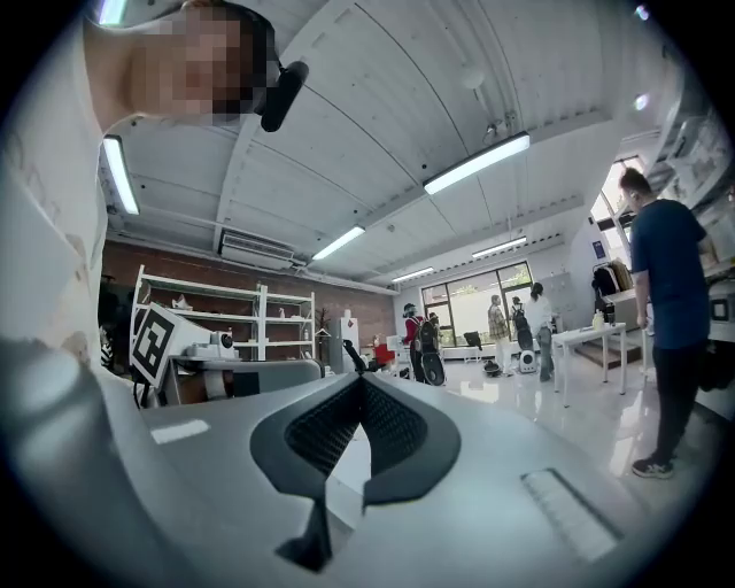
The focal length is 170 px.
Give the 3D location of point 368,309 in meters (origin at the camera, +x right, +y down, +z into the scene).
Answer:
(0.134, 0.650, 5.545)

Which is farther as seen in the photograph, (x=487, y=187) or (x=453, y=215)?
(x=453, y=215)

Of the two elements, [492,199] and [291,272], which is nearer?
[492,199]

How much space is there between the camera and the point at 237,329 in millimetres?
2819

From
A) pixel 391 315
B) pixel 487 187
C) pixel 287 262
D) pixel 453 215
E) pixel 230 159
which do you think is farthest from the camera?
pixel 391 315

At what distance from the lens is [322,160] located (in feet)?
5.27

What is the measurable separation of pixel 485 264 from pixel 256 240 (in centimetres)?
574.1

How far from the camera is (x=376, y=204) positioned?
2.39 m

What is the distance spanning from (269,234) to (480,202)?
3.62 m

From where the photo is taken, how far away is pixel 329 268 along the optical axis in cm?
458.4

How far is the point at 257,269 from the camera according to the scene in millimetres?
3279

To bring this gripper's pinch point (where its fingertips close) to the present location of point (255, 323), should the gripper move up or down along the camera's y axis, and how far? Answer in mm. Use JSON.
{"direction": "down", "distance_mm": 581}

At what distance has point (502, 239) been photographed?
3.45m

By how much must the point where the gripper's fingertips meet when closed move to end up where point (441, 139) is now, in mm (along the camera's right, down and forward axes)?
(809, -1600, 1276)

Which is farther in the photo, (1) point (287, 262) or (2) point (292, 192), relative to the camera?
(1) point (287, 262)

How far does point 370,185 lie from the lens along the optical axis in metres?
2.02

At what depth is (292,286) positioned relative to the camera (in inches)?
152.62

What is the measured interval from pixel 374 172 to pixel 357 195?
0.43 metres

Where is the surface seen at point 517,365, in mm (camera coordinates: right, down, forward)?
(3311, 1654, 2864)

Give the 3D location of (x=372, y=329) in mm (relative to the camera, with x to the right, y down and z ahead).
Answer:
(281, 1277, 5495)

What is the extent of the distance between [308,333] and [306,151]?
297.1cm

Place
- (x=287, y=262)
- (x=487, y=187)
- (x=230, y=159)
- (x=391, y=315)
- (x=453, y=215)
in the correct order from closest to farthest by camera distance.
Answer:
(x=230, y=159)
(x=487, y=187)
(x=453, y=215)
(x=287, y=262)
(x=391, y=315)

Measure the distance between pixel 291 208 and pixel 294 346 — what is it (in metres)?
2.73

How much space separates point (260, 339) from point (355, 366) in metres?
1.88

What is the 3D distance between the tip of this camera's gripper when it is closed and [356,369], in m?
3.60

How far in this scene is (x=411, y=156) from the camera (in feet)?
5.30

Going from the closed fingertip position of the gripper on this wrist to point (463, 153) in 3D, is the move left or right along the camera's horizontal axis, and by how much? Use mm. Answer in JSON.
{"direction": "right", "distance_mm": 1129}
